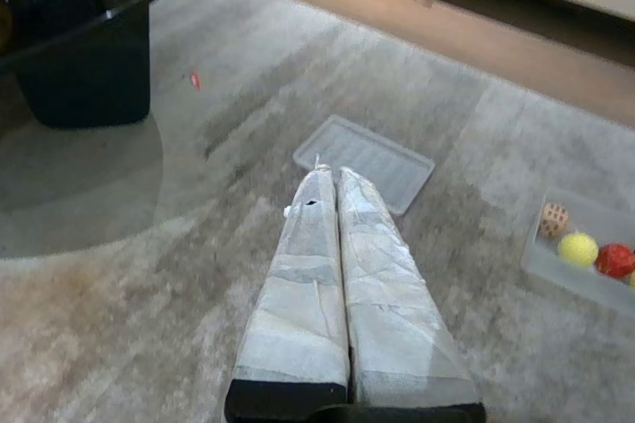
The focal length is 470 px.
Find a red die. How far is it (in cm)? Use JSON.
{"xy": [615, 263], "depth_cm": 85.2}
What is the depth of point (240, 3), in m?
1.449
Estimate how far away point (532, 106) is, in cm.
120.8
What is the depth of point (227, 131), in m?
1.074
